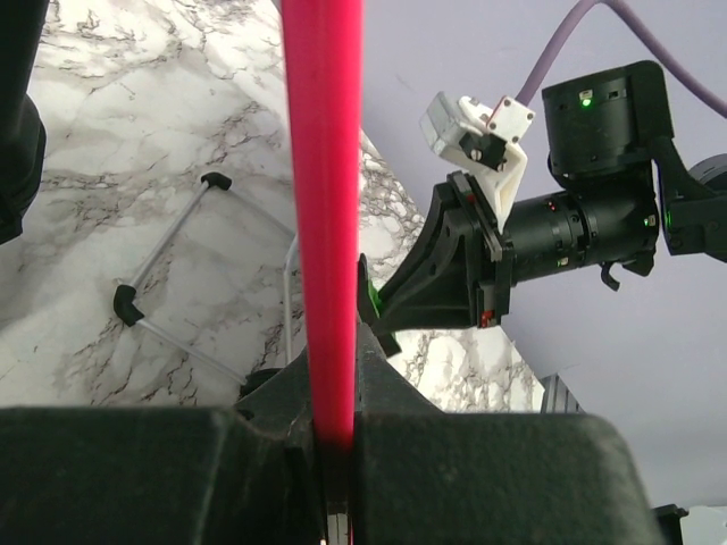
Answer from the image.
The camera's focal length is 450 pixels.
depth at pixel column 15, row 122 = 13.4 centimeters
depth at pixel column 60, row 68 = 31.3 centimeters
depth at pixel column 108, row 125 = 32.0 centimeters
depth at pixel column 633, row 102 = 26.9 centimeters
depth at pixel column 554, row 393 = 66.9 centimeters
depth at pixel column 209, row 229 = 34.5 centimeters
